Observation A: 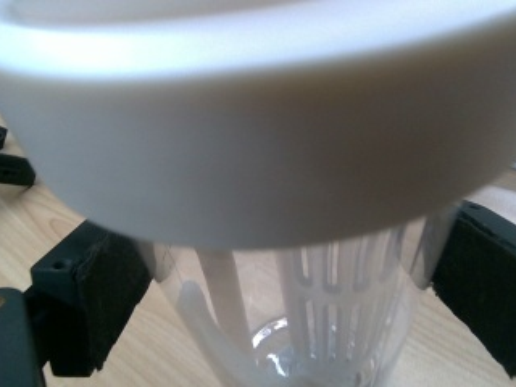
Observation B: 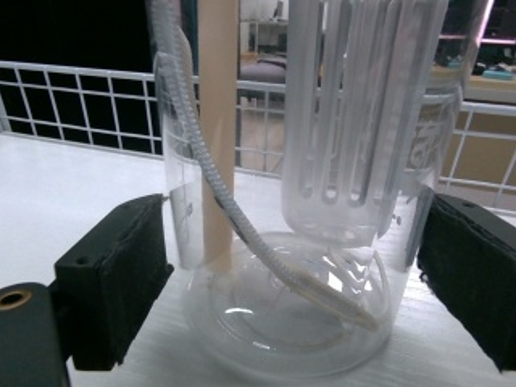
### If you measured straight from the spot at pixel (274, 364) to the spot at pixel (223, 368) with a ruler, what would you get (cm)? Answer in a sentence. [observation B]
The distance is about 1.4 centimeters.

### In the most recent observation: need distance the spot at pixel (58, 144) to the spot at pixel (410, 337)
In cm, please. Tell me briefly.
roughly 24.8 centimeters

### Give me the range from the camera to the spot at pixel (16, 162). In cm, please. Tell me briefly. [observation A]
Roughly 28.7 centimeters from the viewpoint.

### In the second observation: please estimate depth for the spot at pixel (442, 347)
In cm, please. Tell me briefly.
10.3 centimeters.

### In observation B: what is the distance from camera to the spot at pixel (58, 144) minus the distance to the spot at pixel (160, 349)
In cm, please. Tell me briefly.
14.8 centimeters behind.

